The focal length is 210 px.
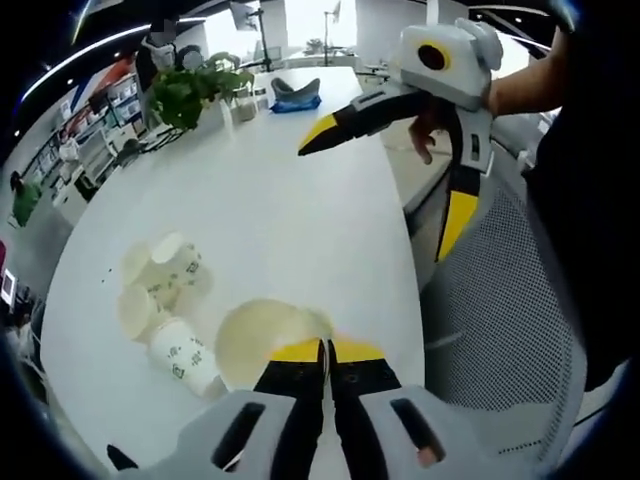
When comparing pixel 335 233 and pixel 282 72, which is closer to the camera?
pixel 335 233

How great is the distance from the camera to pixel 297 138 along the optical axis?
1.624 ft

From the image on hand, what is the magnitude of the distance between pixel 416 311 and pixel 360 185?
239 mm

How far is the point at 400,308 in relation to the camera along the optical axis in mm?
241

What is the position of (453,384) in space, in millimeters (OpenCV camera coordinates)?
(157, 177, 176)

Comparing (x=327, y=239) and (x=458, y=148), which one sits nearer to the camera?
(x=458, y=148)

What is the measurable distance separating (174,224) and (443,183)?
0.479m

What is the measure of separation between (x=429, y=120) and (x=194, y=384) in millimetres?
356

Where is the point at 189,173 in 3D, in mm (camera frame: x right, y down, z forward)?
(-348, -170, 448)

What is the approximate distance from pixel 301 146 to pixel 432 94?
0.134 metres

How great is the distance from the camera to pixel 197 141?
564 millimetres

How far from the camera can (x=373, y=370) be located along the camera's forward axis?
0.071m

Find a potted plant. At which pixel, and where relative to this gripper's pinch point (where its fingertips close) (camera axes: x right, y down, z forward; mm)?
[190, 92], offset (-384, -474, 283)

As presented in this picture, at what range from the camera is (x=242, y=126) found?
1.918 feet

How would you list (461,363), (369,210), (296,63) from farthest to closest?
(296,63) > (369,210) > (461,363)

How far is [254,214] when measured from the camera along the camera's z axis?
1.126 feet

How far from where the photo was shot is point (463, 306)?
214 millimetres

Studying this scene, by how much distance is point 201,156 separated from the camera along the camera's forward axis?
49.3 cm

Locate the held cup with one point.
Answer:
(265, 340)
